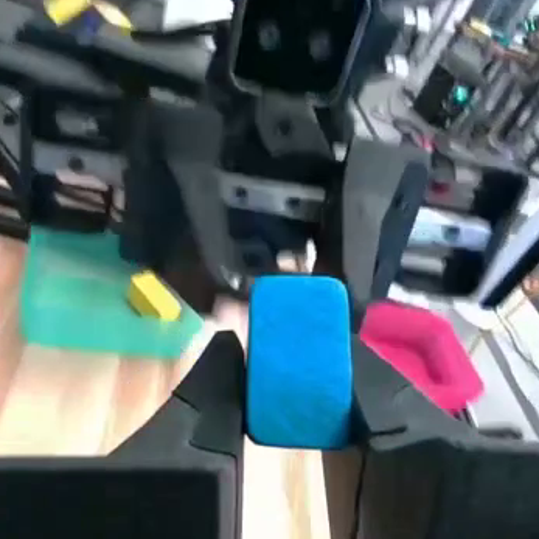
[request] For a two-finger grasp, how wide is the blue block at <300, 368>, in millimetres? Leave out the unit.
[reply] 15
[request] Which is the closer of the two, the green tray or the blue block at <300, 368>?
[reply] blue block
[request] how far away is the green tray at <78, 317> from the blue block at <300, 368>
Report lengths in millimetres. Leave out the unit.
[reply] 428
